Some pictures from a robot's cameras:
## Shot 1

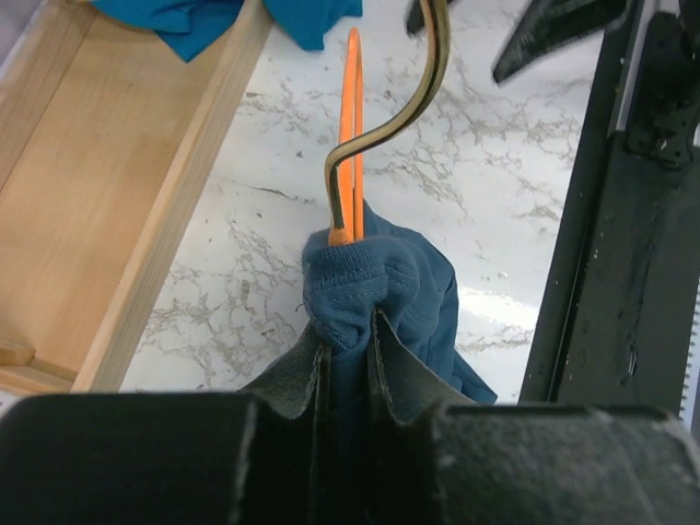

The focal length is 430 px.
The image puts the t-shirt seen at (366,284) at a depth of 11.4 centimeters.
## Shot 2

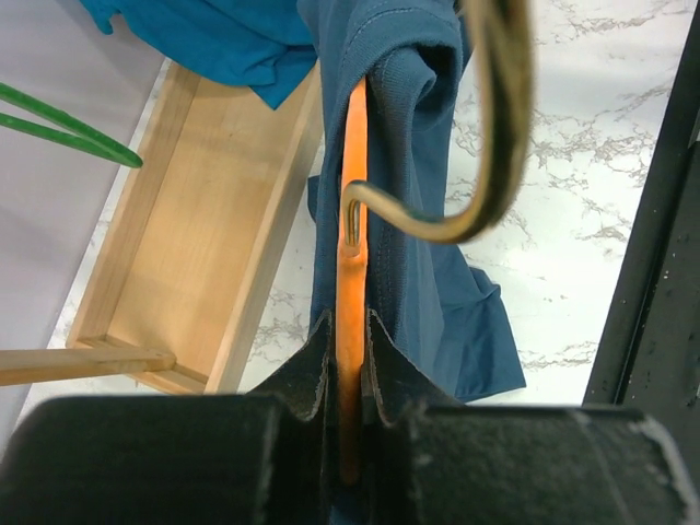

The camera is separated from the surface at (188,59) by 57.0 centimeters.
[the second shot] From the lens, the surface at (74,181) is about 61.0 centimeters away.
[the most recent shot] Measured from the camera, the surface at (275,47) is 58.9 centimeters away.
